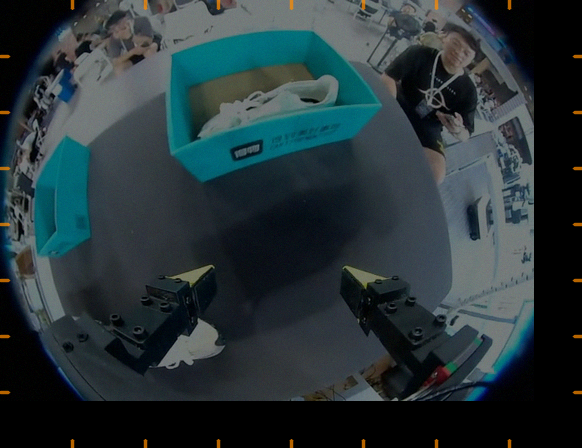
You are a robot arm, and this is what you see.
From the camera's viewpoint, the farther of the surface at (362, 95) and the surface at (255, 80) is the surface at (255, 80).
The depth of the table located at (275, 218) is 34.2 cm.
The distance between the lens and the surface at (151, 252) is 30.0 cm.
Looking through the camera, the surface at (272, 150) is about 31.5 cm away.
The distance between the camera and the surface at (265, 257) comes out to 32.9 cm.
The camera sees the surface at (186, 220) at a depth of 32.1 cm.
